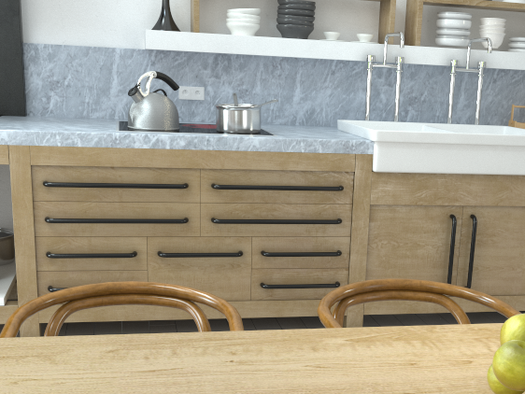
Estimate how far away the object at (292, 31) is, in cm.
450.3
